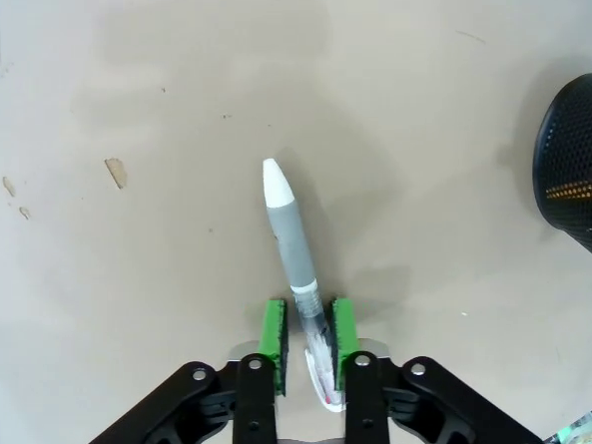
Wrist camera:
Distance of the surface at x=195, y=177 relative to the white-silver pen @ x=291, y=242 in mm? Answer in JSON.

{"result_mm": 43}

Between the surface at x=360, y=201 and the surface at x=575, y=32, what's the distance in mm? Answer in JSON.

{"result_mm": 125}

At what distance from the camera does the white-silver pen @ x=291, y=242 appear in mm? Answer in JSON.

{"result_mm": 132}

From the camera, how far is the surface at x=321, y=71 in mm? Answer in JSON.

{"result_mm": 114}

